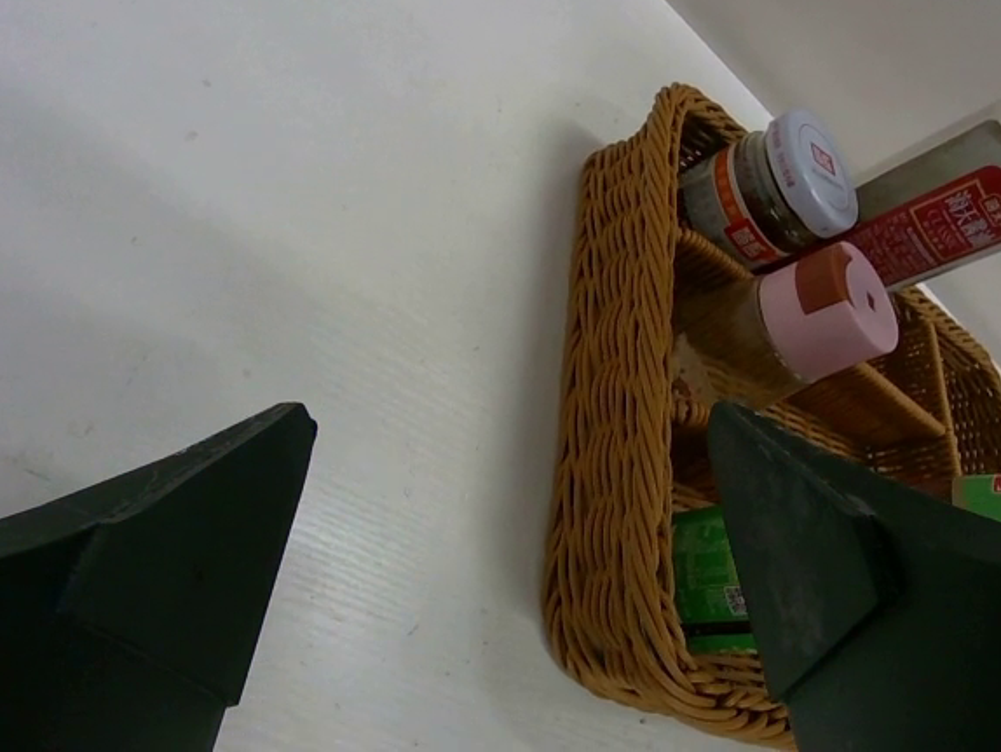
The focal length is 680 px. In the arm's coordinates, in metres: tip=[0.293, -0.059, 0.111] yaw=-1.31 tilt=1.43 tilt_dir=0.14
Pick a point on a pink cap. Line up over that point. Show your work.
Pink cap: at (829, 316)
Spot straight below the gripper: (315, 508)
Error right in the image ≈ 0.137 m
Error up in the image ≈ 0.070 m
Image right, in the arm's axes = (cos(yaw), sin(yaw)) = (cos(-1.31), sin(-1.31)) = (0.258, -0.966)
Image up, in the arm's axes = (-sin(yaw), cos(yaw)) = (0.966, 0.258)
Move = error right × image right + error up × image up = 0.137 × (0.258, -0.966) + 0.070 × (0.966, 0.258) = (0.103, -0.114) m
New position = tip + move = (0.293, -0.059) + (0.103, -0.114) = (0.396, -0.173) m
Distance to move = √(0.103² + (-0.114)²) = 0.154 m
Lined up before the move (within 0.02 m)? 0.154 ≥ 0.02, so no
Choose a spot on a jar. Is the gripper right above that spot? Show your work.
Jar: at (778, 332)
Spot straight below the gripper: (315, 508)
Error right in the image ≈ 0.136 m
Error up in the image ≈ 0.071 m
Image right, in the arm's axes = (cos(yaw), sin(yaw)) = (cos(-1.31), sin(-1.31)) = (0.258, -0.966)
Image up, in the arm's axes = (-sin(yaw), cos(yaw)) = (0.966, 0.258)
Move = error right × image right + error up × image up = 0.136 × (0.258, -0.966) + 0.071 × (0.966, 0.258) = (0.104, -0.113) m
New position = tip + move = (0.293, -0.059) + (0.104, -0.113) = (0.397, -0.172) m
Distance to move = √(0.104² + (-0.113)²) = 0.154 m
Lined up (within 0.02 m)? 0.154 ≥ 0.02, so no
